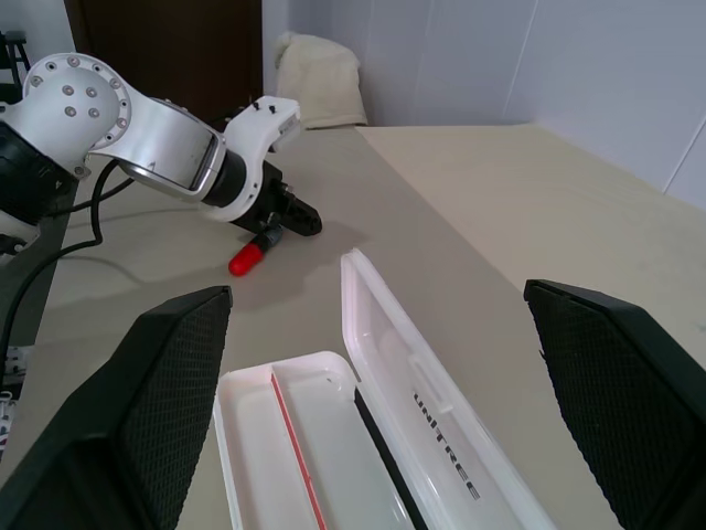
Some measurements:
[request] Give the depth of the spot at pixel (78, 162) relative to the camera.
1: 15.6 cm
2: 26.7 cm
[reply] 2
[request] Give the depth of the spot at pixel (44, 83) relative to the camera.
1: 24.5 cm
2: 39.2 cm
[reply] 1
[request] Give the depth of the spot at pixel (535, 292) relative to the camera.
1: 9.9 cm
2: 6.4 cm
3: 15.1 cm
4: 23.2 cm
[reply] 1
[request] Give the depth of the spot at pixel (92, 303) relative to the camera.
1: 33.3 cm
2: 7.0 cm
3: 15.2 cm
[reply] 1
